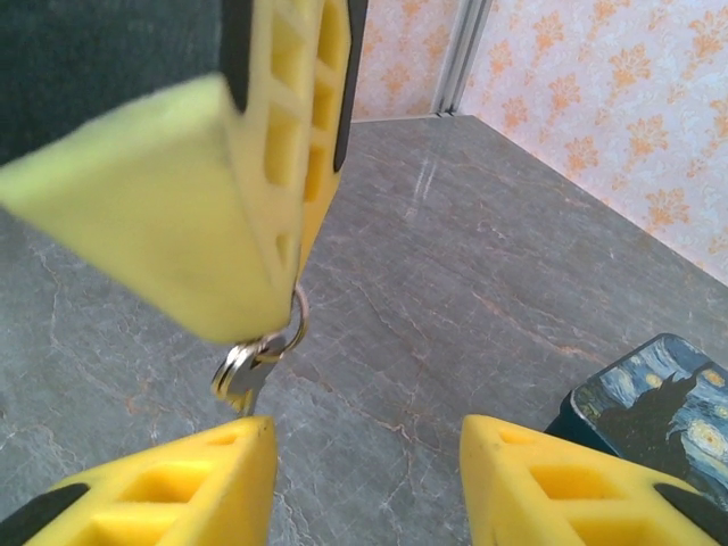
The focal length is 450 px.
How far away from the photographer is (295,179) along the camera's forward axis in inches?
2.64

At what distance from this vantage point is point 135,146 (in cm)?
4.7

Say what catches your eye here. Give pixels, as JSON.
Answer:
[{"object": "key", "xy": [245, 377]}, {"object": "ring", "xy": [294, 330]}]

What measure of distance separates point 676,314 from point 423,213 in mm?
286

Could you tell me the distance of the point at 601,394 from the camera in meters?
0.27

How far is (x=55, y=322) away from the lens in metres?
0.32

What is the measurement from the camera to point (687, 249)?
55.4 centimetres

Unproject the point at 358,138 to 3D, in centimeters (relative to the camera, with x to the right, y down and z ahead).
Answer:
(-1.4, -18.8, 63.7)

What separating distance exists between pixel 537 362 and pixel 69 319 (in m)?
0.37

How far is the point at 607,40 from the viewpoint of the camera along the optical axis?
58.4cm

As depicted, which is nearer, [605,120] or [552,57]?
[605,120]

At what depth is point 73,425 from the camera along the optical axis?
10.63 inches

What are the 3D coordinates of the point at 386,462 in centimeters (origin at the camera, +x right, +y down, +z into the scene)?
(1.1, 12.5, 28.8)

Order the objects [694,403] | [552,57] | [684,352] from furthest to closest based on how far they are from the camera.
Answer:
[552,57], [684,352], [694,403]

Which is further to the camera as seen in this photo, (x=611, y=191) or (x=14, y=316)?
(x=611, y=191)

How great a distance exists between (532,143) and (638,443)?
0.57 m

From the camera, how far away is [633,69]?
0.56 m

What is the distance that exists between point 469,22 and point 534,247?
459mm
